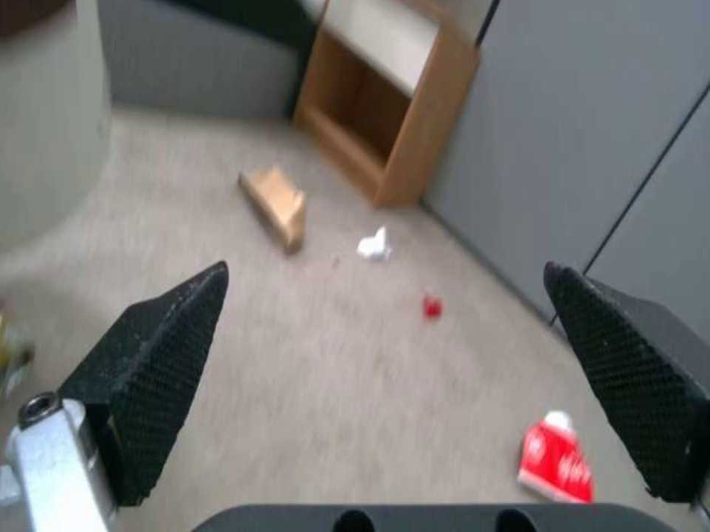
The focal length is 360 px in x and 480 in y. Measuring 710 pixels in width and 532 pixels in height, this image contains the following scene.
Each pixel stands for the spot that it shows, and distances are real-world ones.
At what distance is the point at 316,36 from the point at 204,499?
100.6cm

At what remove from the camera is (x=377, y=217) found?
101.6 centimetres

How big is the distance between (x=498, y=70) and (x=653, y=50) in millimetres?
365

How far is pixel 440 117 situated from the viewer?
1.107 metres

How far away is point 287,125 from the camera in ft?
3.828

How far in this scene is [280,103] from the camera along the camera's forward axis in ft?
3.677

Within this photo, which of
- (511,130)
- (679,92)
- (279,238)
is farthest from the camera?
(511,130)

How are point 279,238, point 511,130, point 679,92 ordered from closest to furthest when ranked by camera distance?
1. point 279,238
2. point 679,92
3. point 511,130

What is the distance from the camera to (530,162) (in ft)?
3.508

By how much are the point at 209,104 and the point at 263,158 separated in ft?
0.604

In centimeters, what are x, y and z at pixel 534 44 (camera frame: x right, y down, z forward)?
(51.2, -47.5, 103.1)

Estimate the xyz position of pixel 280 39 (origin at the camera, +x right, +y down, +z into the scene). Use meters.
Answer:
(-0.208, -0.474, 1.010)

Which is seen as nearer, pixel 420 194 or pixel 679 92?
pixel 679 92

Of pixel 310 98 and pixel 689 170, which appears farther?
pixel 310 98

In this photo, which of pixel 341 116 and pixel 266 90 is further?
pixel 341 116

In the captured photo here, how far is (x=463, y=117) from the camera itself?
45.88 inches

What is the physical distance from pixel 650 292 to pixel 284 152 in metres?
1.016

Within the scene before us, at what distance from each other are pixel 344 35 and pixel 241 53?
0.966 ft

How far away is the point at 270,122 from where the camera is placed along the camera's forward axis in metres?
1.119

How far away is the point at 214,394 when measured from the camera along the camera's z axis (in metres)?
0.418

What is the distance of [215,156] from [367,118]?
2.109 ft

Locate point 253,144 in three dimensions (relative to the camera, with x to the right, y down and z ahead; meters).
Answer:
(-0.267, -0.241, 0.958)

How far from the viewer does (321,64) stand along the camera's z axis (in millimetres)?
1130
